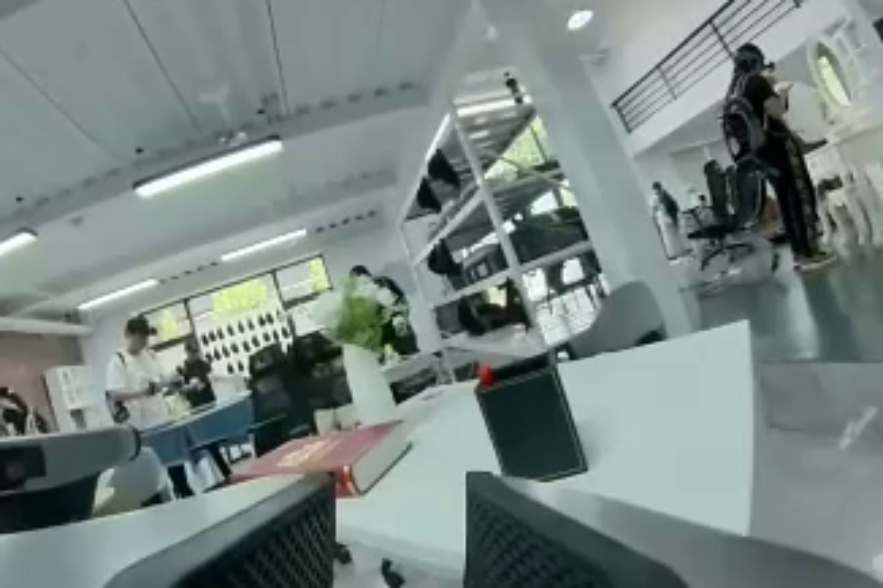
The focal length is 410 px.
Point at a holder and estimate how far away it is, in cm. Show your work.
Pixel: (532, 418)
Endpoints: (487, 435), (570, 409)
Size in pixels = √((570 - 487)² + (435 - 409)²) = 87 px
Actual size ≈ 8.7 cm
Distance = focal length · actual size / size in pixels = 410 · 8.7 / 87 = 41.0 cm
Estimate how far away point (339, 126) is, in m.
3.362
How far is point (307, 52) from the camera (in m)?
2.576
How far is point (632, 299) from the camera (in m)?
1.580
